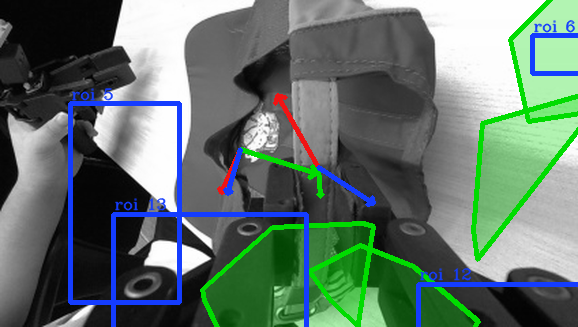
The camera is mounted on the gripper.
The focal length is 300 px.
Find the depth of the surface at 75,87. The camera is 32.9 centimeters from the surface at 75,87.
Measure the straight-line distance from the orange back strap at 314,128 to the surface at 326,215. approx 3.2 centimeters
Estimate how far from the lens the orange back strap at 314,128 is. 9.5 centimeters from the camera.
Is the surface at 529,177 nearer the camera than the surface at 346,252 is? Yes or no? no
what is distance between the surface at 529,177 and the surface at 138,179 39.0 centimeters
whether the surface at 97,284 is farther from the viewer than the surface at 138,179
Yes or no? yes
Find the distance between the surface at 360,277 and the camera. Roughly 8.0 centimeters from the viewpoint.
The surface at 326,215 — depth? Around 10.5 centimeters.
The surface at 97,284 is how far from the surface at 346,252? They're about 55.9 centimeters apart.
